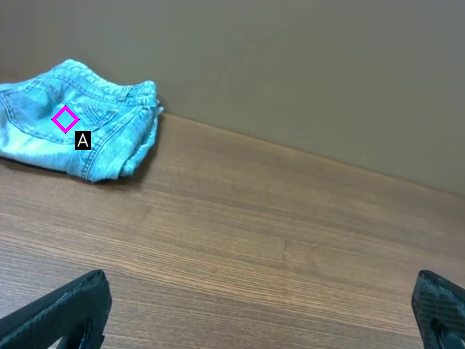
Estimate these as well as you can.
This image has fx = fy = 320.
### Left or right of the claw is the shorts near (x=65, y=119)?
left

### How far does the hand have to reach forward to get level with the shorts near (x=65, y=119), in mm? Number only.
346

